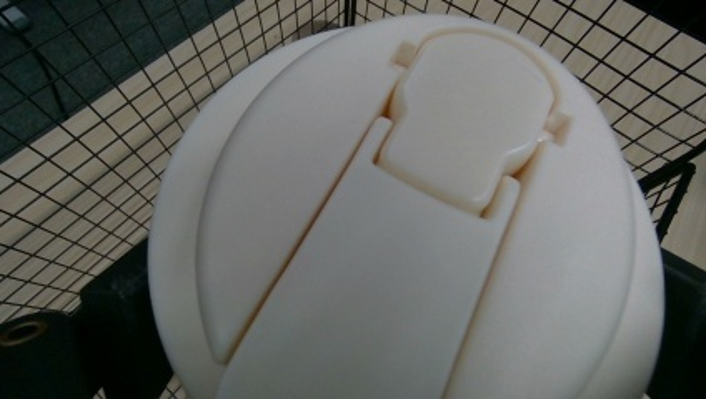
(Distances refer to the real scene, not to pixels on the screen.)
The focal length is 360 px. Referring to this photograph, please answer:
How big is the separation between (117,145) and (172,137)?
3.9 cm

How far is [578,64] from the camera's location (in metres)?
0.324

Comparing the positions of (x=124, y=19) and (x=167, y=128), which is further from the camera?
(x=124, y=19)

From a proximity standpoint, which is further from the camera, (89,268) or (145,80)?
(145,80)

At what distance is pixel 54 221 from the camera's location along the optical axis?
9.45 inches

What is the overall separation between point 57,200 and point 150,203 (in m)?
0.063

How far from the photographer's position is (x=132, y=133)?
26.9 cm

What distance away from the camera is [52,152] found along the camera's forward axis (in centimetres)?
26.2

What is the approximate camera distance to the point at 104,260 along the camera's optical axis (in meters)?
0.231

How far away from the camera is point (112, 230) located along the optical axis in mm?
238

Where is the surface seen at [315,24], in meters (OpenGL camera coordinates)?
(-0.034, 0.160, -0.327)

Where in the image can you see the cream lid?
(400, 225)

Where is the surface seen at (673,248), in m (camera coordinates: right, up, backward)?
(0.228, -0.035, -0.255)

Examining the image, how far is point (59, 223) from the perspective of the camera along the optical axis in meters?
0.240

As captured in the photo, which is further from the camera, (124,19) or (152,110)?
(124,19)

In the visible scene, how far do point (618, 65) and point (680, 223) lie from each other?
0.498 ft

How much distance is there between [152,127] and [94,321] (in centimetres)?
24.8

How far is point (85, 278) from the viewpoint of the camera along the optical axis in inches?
8.91
